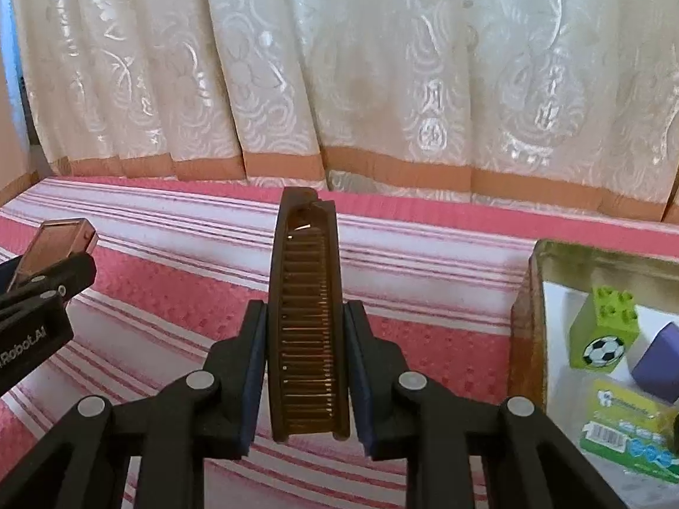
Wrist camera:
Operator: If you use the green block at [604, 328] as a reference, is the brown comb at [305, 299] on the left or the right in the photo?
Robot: left
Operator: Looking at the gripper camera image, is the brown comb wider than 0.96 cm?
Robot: Yes
